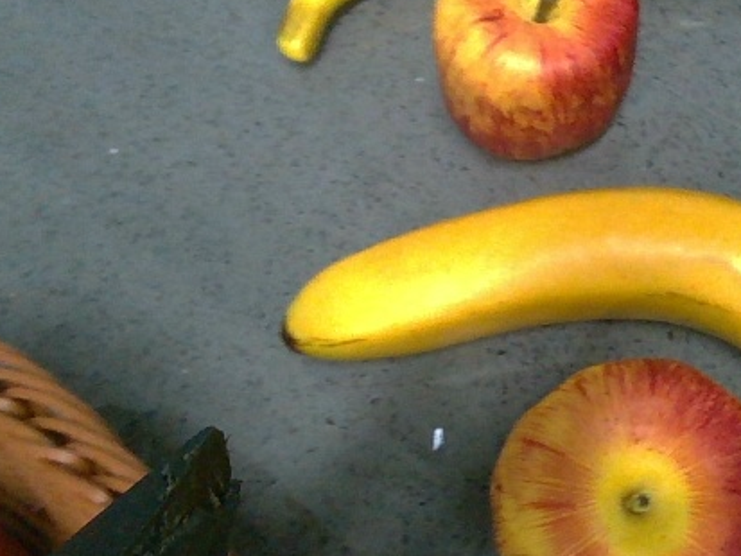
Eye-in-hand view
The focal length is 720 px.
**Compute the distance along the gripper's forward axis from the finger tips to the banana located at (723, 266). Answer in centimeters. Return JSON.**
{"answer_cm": 9.7}

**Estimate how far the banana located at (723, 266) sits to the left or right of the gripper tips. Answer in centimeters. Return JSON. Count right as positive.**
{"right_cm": 6.7}

